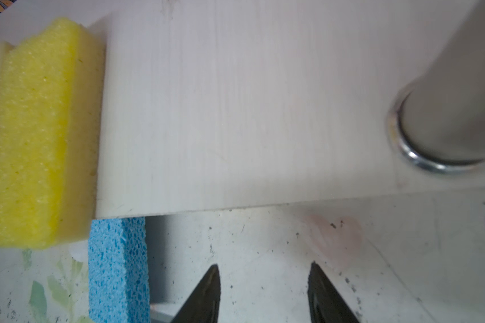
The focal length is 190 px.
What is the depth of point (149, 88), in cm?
10.8
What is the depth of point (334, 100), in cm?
7.3
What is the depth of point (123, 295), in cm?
13.9
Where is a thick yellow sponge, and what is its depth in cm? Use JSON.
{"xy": [51, 70], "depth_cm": 10.8}
